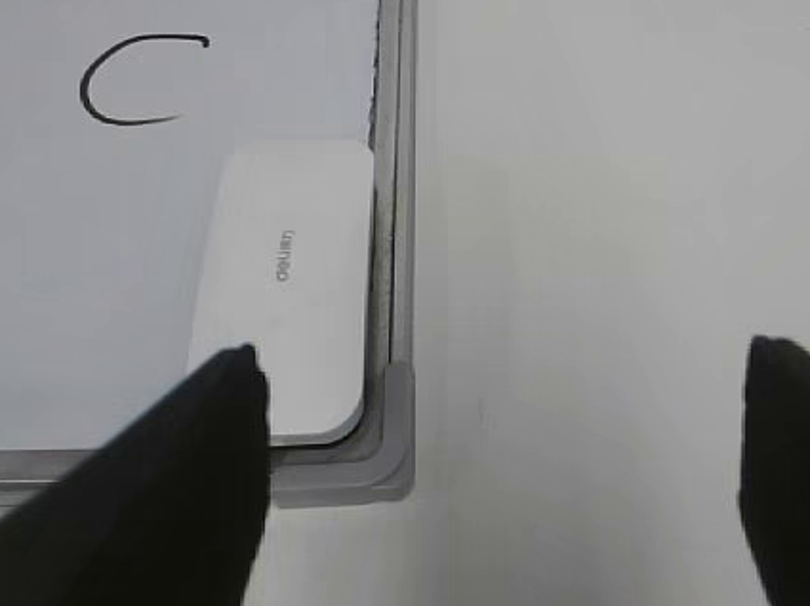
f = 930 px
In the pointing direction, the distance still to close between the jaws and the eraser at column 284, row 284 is 21.6 cm.
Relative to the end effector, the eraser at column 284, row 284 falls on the left.
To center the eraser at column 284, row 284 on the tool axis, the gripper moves 8.0 cm to the left and 10.0 cm down.
